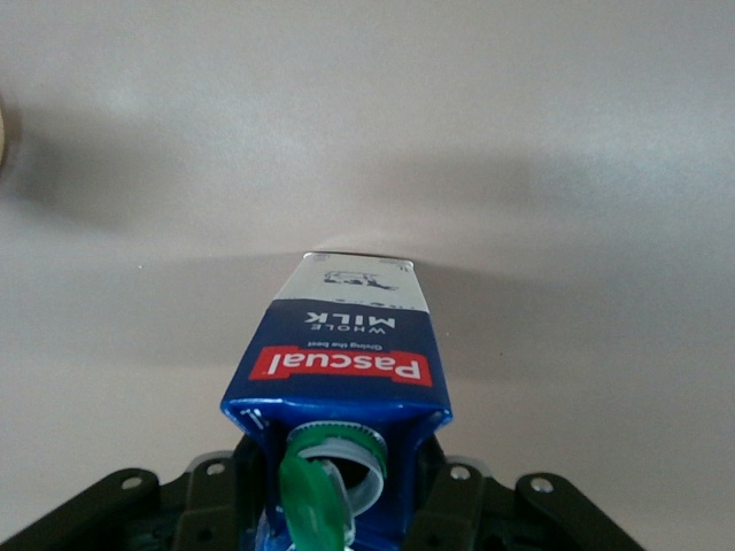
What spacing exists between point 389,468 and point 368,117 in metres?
0.220

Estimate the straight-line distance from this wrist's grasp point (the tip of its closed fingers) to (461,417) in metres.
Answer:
0.193

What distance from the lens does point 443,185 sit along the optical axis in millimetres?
293

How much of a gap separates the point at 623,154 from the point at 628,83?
4.3 cm

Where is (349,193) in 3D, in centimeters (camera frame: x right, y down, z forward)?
(-1.4, -5.8, 29.5)

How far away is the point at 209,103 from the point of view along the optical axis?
0.282 meters

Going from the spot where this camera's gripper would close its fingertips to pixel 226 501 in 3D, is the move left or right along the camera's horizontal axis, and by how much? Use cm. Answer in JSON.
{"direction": "left", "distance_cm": 2.2}

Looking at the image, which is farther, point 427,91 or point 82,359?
point 82,359

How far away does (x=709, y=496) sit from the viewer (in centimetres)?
35.1

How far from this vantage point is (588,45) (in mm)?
272

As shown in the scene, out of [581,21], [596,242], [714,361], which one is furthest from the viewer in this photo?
[714,361]

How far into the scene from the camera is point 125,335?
32.2cm

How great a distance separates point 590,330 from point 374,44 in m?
0.243

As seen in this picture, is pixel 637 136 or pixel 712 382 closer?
pixel 637 136

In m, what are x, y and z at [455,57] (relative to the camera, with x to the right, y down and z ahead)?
(0.052, -0.138, 0.274)

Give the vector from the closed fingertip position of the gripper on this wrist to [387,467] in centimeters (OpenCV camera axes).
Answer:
(1.5, -0.6, -3.2)

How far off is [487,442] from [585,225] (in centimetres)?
17.6

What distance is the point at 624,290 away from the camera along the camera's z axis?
0.310 m

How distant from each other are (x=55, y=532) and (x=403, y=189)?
248 millimetres

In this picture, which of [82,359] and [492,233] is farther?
[82,359]

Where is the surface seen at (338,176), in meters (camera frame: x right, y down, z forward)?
(-0.022, -0.068, 0.292)

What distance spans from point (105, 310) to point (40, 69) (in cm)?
16.0

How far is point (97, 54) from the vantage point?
276mm

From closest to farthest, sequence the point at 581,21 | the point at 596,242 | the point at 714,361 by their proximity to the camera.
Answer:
the point at 581,21
the point at 596,242
the point at 714,361

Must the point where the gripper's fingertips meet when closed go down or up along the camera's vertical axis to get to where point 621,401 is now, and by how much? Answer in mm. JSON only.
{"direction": "down", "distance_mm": 28}

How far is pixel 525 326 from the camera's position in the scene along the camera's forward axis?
0.317m

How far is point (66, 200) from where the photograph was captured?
0.298 m
